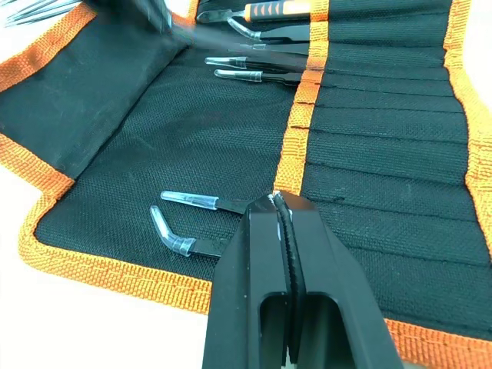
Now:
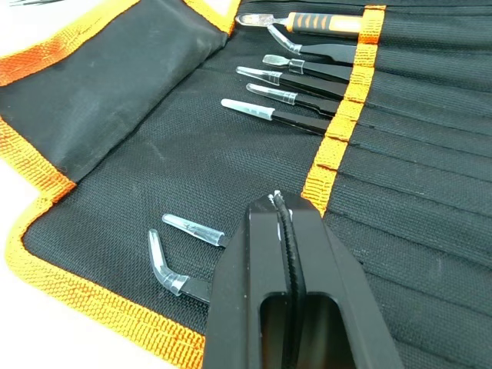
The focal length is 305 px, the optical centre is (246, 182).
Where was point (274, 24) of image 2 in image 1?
[233, 18]
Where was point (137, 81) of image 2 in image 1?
[115, 82]
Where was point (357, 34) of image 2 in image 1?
[308, 15]
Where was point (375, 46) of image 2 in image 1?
[326, 22]
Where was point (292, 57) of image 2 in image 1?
[254, 43]
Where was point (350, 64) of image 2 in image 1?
[307, 41]
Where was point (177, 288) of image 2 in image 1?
[186, 249]
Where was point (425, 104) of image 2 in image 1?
[377, 64]
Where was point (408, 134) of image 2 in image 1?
[367, 90]
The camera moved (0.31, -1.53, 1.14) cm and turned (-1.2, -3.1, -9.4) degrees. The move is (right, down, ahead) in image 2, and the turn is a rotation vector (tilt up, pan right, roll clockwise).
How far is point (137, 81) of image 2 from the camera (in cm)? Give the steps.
In image 1: (115, 82)
Lens distortion: small
Without the rotation = (115, 82) rotated by (1.2, 3.1, 9.4) degrees = (151, 58)
Parallax in y = 58 − 81 = -23 px
Pixels from centre = 58 − 182 = -124 px
Depth = (focal length × move down − pixels from centre × move ahead) / parallax = (305 × (-1.53) − (-124) × 1.14) / (-23) = (-466.65 − (-141.36)) / (-23) = -325.29 / (-23) = 14.1 cm
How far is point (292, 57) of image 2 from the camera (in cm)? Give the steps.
In image 1: (254, 43)
Lens distortion: small
Without the rotation = (254, 43) rotated by (1.2, 3.1, 9.4) degrees = (294, 39)
Parallax in y = 39 − 57 = -18 px
Pixels from centre = 39 − 182 = -143 px
Depth = (focal length × move down − pixels from centre × move ahead) / parallax = (305 × (-1.53) − (-143) × 1.14) / (-18) = (-466.65 − (-163.02)) / (-18) = -303.63 / (-18) = 16.9 cm
